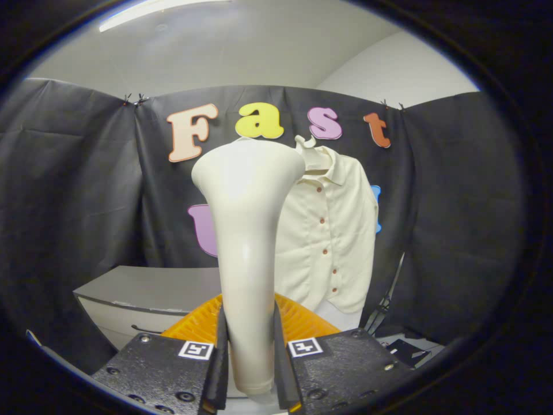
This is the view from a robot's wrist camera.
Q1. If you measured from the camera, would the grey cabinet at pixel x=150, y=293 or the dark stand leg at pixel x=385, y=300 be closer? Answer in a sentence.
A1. The grey cabinet is closest.

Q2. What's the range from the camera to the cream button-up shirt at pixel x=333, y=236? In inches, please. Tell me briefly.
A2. Approximately 20.5 inches.

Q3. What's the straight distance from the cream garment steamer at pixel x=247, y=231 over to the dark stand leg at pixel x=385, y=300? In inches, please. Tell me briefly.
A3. 56.7 inches

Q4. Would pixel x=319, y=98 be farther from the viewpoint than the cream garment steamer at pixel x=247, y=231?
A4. yes

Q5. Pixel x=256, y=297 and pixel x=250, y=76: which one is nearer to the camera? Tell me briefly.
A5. pixel x=256, y=297

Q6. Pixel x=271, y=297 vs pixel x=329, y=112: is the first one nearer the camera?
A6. yes

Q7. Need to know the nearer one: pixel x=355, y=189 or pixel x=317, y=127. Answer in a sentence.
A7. The nearer one is pixel x=355, y=189.

